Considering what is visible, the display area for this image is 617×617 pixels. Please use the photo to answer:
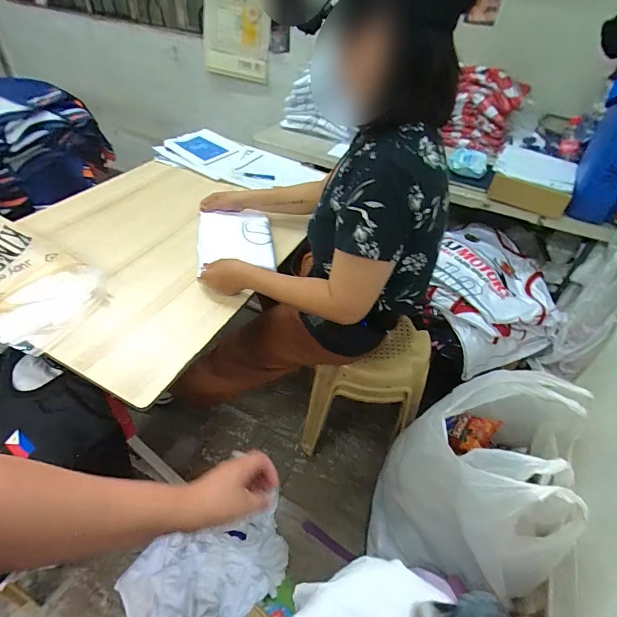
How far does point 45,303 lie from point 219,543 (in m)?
0.756

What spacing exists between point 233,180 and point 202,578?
113.6 centimetres

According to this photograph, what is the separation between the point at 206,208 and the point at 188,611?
3.298ft

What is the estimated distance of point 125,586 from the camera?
0.963m

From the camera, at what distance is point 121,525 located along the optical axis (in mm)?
359

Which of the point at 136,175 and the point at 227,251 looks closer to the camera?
the point at 227,251

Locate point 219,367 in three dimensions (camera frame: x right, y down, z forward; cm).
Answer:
(-25.9, 17.2, 109.8)

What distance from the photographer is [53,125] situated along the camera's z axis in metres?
1.217

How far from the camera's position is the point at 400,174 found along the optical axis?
610 mm

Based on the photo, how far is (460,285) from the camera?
1.063m

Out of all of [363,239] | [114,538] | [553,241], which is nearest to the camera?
[114,538]

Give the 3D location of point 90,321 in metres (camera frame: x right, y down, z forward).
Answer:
(-0.445, 0.027, 0.767)

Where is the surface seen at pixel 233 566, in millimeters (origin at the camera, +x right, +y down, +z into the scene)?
(-195, 666, 972)

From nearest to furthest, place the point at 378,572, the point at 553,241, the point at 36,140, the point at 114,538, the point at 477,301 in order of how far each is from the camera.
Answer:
the point at 114,538 → the point at 378,572 → the point at 477,301 → the point at 36,140 → the point at 553,241

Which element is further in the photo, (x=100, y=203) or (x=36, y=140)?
(x=36, y=140)

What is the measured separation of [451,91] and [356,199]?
24.6 centimetres

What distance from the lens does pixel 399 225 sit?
2.067 ft

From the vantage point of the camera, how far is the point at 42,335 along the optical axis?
704 millimetres

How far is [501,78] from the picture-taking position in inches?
47.37

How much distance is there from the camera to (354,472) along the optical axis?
3.945 ft

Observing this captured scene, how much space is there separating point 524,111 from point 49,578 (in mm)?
2090

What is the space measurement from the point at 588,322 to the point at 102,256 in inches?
48.41

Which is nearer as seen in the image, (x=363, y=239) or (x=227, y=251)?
(x=363, y=239)
